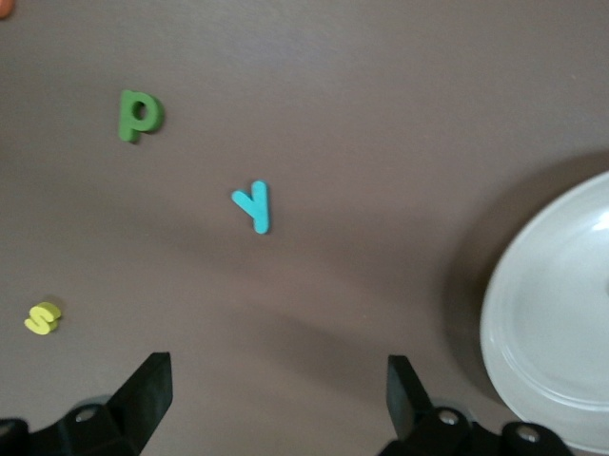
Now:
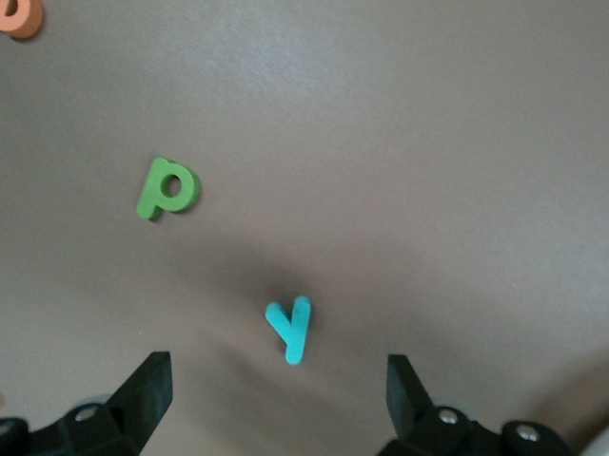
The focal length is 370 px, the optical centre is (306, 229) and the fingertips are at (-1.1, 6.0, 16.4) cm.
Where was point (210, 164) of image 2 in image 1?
[172, 92]
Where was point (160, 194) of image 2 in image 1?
[131, 118]
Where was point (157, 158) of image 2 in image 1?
[124, 90]
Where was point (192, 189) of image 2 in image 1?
[156, 111]
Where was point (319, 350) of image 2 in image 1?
[281, 220]
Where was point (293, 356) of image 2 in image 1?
[261, 227]
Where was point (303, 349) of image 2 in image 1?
[267, 221]
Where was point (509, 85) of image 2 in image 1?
out of view
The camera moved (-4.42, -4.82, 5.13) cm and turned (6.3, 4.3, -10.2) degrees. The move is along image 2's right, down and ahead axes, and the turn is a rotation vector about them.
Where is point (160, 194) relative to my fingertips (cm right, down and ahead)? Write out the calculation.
Same point in image 1: (131, 118)
Lens distortion: small
Corrected for the turn = (131, 118) rotated by (-6.3, -4.3, 10.2) degrees = (121, 126)
Parallax in y = 126 − 194 = -68 px
Pixels from centre = 126 − 229 = -103 px
Depth = (focal length × move down − pixels from centre × move ahead) / parallax = (370 × (-4.82) − (-103) × 5.13) / (-68) = (-1783.4 − (-528.39)) / (-68) = -1255.01 / (-68) = 18.5 cm
Right of the camera = (x − centre x) × depth / focal length = (160 − 306) × 18.5 / 370 = -7.3 cm
Down from the camera = (y − centre y) × depth / focal length = (194 − 229) × 18.5 / 370 = -1.8 cm
From the fingertips = (right, down, depth) − fingertips = (-7.3, -1.8, 18.5) − (-1.1, 6.0, 16.4) = (-6.2, -7.8, 2.1) cm
Would closing now pinch that exact spot? no
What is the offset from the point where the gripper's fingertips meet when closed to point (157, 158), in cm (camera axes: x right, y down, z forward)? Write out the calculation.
Same point in image 1: (124, 90)
Lens distortion: small
Corrected for the turn = (124, 90) rotated by (-6.3, -4.3, 10.2) degrees = (121, 98)
Parallax in y = 98 − 158 = -60 px
Pixels from centre = 98 − 229 = -131 px
Depth = (focal length × move down − pixels from centre × move ahead) / parallax = (370 × (-4.82) − (-131) × 5.13) / (-60) = (-1783.4 − (-672.03)) / (-60) = -1111.37 / (-60) = 18.5 cm
Right of the camera = (x − centre x) × depth / focal length = (157 − 306) × 18.5 / 370 = -7.5 cm
Down from the camera = (y − centre y) × depth / focal length = (158 − 229) × 18.5 / 370 = -3.5 cm
From the fingertips = (right, down, depth) − fingertips = (-7.5, -3.5, 18.5) − (-1.1, 6.0, 16.4) = (-6.4, -9.5, 2.1) cm
Would closing now pinch that exact spot? no
